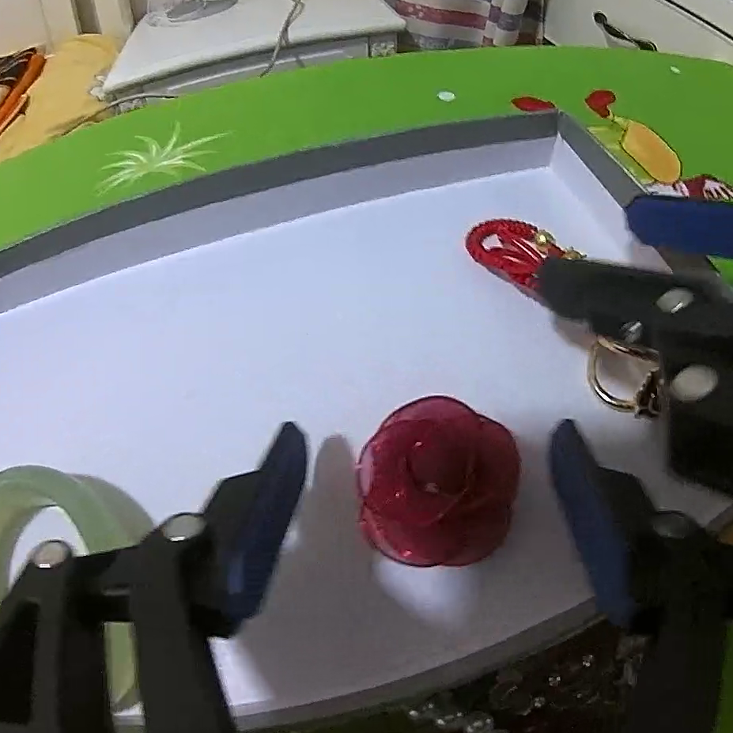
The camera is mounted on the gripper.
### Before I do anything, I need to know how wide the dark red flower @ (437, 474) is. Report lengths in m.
Around 0.04 m across.

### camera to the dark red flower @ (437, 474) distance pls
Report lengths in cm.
Close to 11 cm.

